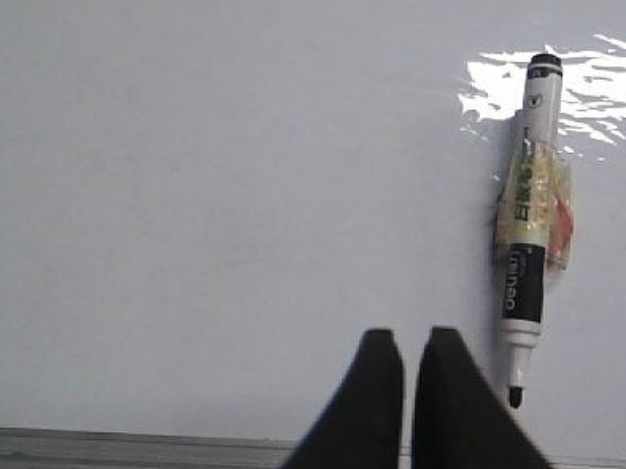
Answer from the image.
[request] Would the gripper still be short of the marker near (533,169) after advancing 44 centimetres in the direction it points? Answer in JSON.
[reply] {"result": false}
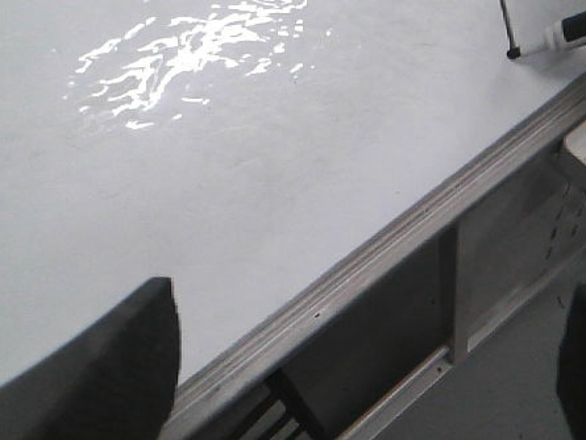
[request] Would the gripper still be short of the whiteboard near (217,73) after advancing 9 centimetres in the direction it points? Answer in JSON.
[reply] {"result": true}
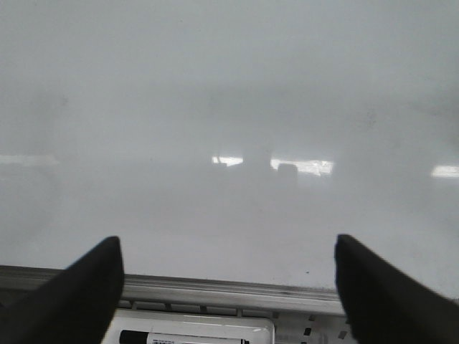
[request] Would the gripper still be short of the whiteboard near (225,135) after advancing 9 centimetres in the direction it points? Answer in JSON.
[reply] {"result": true}
